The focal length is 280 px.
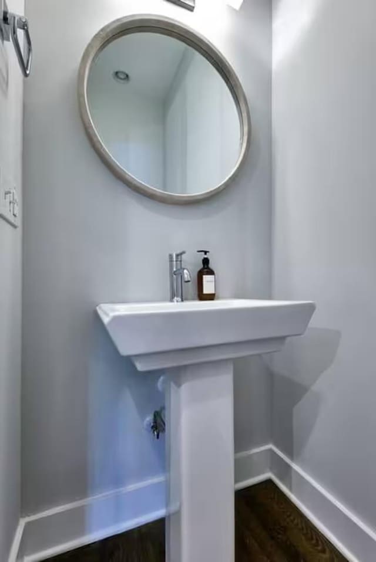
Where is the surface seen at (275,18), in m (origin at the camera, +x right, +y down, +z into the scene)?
(0.41, -1.23, 1.32)

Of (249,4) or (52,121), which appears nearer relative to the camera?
(52,121)

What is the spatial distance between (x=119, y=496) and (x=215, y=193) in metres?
1.23

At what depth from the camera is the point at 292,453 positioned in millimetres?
1178

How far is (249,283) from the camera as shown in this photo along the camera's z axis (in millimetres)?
1280

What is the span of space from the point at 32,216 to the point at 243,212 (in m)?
0.84

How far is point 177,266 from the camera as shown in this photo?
1.09 meters

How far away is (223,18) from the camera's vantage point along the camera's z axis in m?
1.25

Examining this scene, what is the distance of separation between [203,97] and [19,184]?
0.87m

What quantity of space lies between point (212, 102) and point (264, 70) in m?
0.31

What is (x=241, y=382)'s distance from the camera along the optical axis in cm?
127

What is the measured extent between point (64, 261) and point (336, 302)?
95 cm

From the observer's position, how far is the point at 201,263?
1185 millimetres

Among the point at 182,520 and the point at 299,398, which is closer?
the point at 182,520

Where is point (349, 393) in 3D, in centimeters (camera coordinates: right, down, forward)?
(53, 37, 93)

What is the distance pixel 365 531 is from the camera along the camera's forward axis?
862 millimetres

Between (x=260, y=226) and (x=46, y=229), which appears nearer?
(x=46, y=229)

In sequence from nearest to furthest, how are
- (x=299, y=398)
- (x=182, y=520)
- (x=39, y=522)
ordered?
1. (x=182, y=520)
2. (x=39, y=522)
3. (x=299, y=398)

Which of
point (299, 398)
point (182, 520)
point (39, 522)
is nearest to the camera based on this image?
point (182, 520)

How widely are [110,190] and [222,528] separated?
3.69ft

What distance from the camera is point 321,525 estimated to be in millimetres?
1005

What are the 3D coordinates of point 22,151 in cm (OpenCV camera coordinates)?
(-54, -42, 92)

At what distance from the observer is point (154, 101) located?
1151 mm
